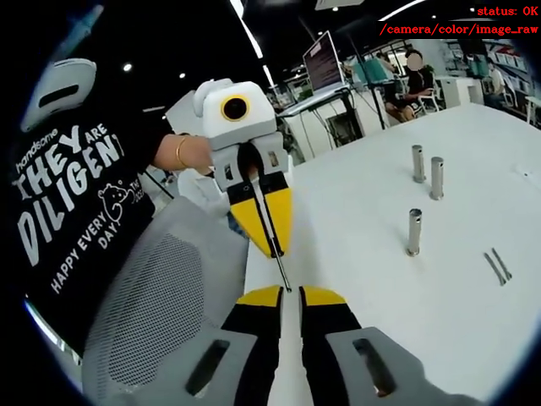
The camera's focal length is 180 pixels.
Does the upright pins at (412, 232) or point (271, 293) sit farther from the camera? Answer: upright pins at (412, 232)
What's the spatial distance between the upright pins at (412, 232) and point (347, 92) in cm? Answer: 56.6
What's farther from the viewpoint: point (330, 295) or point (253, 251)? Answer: point (253, 251)
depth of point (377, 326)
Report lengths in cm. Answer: 12.8
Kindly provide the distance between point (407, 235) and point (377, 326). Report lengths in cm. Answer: 12.5
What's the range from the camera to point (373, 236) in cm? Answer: 22.2
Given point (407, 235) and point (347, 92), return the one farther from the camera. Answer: point (347, 92)
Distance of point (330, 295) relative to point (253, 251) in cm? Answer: 24.1
